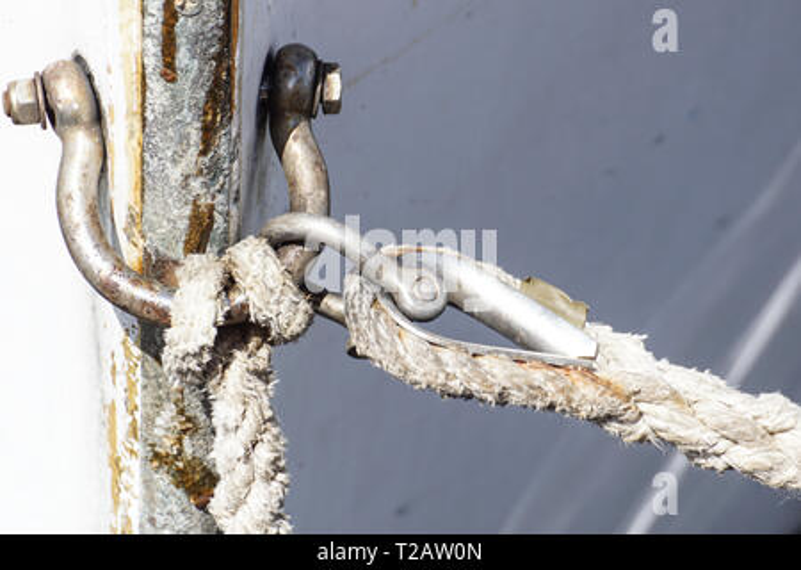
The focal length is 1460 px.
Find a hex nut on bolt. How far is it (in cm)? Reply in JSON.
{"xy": [331, 88], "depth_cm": 65.3}
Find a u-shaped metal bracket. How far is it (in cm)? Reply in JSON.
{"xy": [89, 162], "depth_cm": 61.4}
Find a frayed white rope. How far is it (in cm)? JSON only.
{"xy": [237, 376], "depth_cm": 61.4}
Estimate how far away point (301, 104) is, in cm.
64.7
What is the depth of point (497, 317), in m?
0.62
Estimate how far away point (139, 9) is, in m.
0.59
